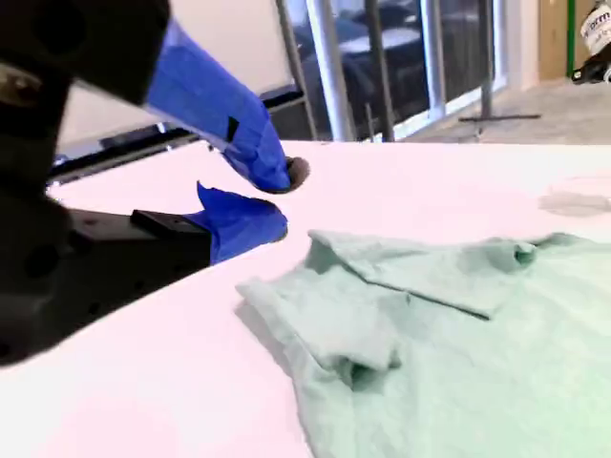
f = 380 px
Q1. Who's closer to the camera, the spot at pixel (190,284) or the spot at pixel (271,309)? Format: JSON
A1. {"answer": "spot at pixel (271,309)"}

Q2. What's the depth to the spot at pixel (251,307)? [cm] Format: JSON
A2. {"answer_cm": 19.1}

